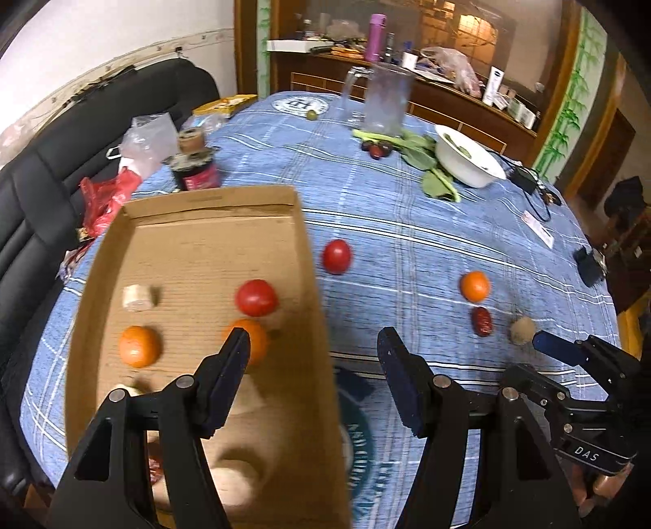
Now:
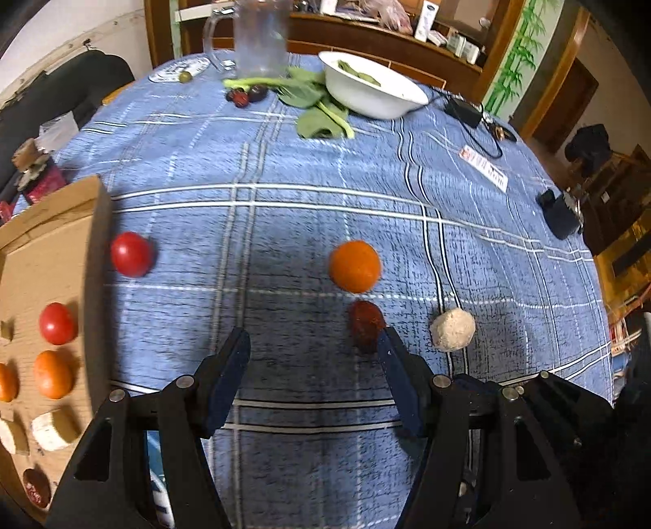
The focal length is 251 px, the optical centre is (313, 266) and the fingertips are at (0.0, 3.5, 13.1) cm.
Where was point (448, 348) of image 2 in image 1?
[519, 343]
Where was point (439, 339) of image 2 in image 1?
[514, 337]
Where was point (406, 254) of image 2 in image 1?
[496, 284]
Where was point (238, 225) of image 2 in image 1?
[404, 252]
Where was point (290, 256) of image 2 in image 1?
[438, 277]
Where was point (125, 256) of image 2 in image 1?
[341, 257]
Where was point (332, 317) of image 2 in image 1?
[463, 316]
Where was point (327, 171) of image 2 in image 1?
[449, 224]
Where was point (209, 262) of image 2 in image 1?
[390, 273]
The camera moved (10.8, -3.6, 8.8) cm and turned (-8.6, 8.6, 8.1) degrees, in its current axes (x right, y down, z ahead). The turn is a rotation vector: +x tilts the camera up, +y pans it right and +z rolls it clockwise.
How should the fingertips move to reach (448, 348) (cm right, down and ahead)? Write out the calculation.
Match in image 1: (519, 343)
Lens distortion: too large to triangulate
Estimated depth: about 13.9 cm
Right of the camera: about 8.7 cm
Down from the camera: about 5.3 cm
From the fingertips = (right, down, depth) - fingertips = (8.7, 5.3, 13.9) - (0.0, 3.5, 13.1) = (8.7, 1.8, 0.8) cm
Between the fingers? no
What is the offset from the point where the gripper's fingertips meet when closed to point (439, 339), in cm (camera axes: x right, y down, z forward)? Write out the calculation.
Match in image 1: (514, 337)
Lens distortion: too large to triangulate
Estimated depth: about 14.2 cm
Right of the camera: about 8.1 cm
Down from the camera: about 4.7 cm
From the fingertips = (right, down, depth) - fingertips = (8.1, 4.7, 14.2) - (0.0, 3.5, 13.1) = (8.1, 1.2, 1.1) cm
Between the fingers? no
